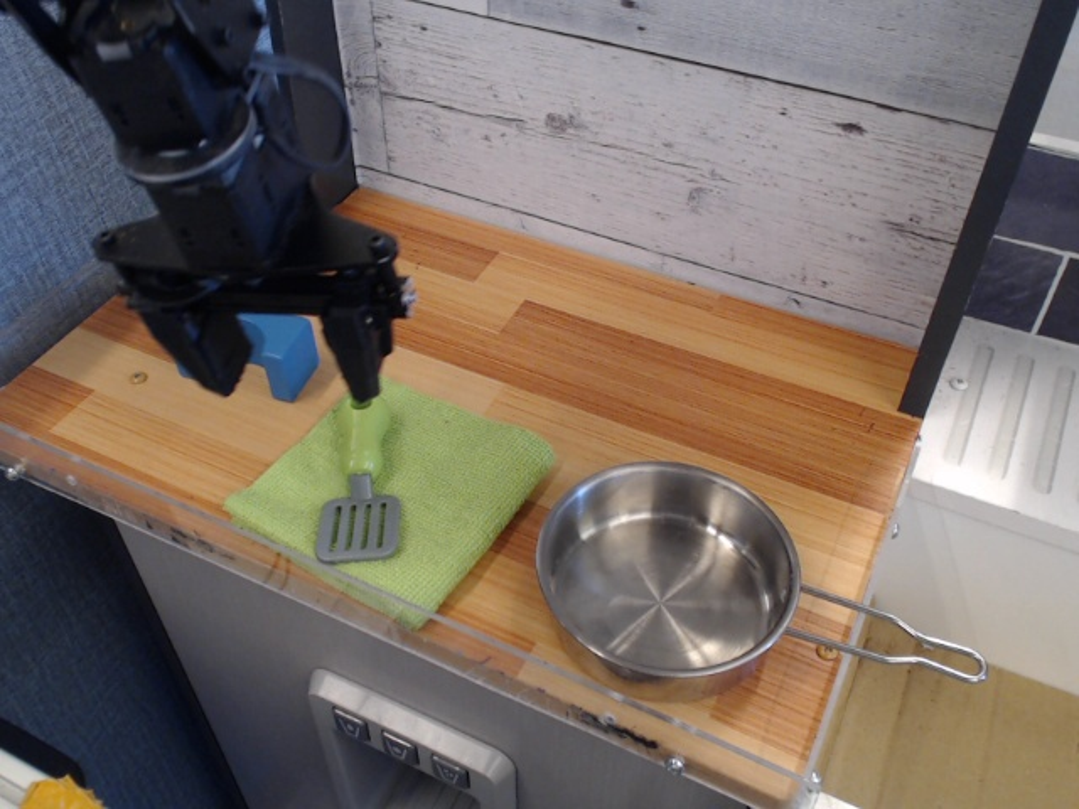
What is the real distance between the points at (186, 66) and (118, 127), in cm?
2.9
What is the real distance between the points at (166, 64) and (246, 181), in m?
0.045
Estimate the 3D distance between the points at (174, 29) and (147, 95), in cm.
2.0
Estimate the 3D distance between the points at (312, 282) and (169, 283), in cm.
4.8
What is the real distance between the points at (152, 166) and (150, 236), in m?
0.057
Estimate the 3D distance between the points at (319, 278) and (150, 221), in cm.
5.9
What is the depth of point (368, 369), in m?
0.345
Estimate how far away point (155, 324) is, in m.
0.341
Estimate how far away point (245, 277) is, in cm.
31.7
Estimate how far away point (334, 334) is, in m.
0.331
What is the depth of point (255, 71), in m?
0.304
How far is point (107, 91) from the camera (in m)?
0.266
